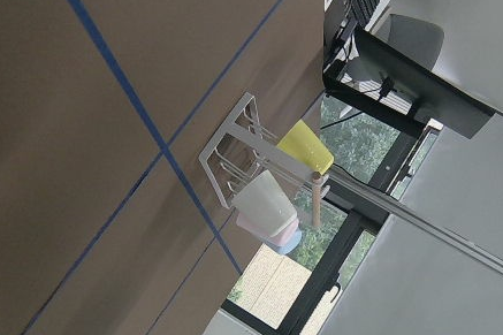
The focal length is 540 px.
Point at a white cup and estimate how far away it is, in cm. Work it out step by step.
Location: (263, 202)
Edge pixels: (247, 184), (287, 225)
Span in the image = √((287 - 247)² + (225 - 184)²) = 57 px
Physical span ≈ 8.4 cm
Depth = focal length · physical span / span in the image = 540 · 8.4 / 57 = 79.6 cm
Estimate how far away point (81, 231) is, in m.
0.620
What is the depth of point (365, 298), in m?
2.767
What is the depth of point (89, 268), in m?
0.683
